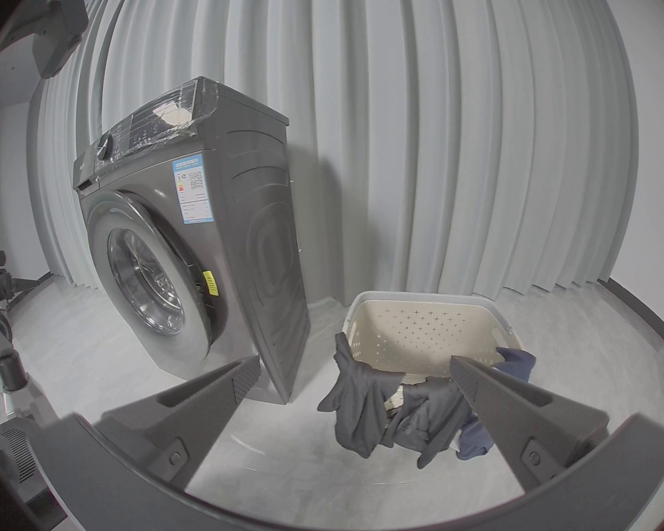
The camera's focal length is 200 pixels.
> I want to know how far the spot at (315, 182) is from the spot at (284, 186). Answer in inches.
It's about 11 inches.
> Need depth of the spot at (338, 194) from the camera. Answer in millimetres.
About 777 millimetres from the camera.
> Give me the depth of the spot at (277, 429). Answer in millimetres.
The spot at (277, 429) sits about 517 millimetres away.
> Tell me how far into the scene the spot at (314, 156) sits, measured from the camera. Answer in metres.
About 0.78 metres.
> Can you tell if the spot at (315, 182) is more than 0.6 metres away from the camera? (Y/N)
Y
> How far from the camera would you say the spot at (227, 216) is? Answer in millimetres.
333 millimetres from the camera.
